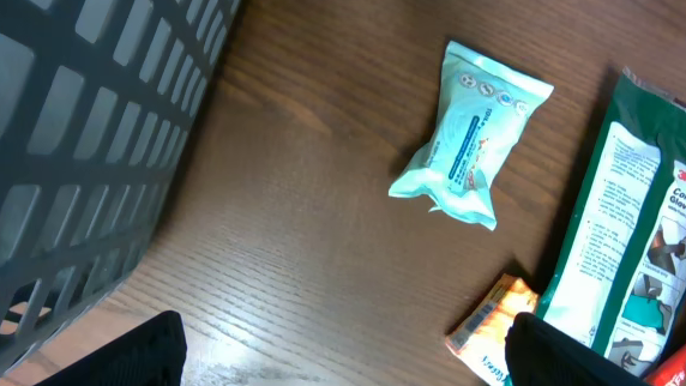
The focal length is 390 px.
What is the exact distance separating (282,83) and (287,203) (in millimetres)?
93

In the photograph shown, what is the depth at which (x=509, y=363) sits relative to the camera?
3.74 inches

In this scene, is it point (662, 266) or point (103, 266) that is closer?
point (103, 266)

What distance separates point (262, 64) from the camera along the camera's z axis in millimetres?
301

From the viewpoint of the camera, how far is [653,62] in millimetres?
323

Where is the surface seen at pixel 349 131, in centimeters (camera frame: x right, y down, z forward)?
(0.5, -4.8, 30.5)

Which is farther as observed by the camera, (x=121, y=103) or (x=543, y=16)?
(x=543, y=16)

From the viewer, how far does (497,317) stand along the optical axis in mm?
282

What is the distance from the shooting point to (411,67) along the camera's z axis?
309mm

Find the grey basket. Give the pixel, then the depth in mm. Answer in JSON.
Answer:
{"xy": [64, 134], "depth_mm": 118}

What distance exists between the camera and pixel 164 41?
0.542 ft

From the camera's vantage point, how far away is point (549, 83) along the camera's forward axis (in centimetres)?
31.7

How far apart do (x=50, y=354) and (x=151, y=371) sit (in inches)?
11.19

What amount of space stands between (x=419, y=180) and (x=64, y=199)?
0.680 feet

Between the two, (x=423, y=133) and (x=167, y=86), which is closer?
(x=167, y=86)

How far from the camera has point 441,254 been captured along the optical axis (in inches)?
12.17

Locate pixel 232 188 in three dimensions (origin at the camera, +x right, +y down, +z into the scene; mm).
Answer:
(-85, -3, 299)

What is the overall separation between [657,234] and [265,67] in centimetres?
33.2
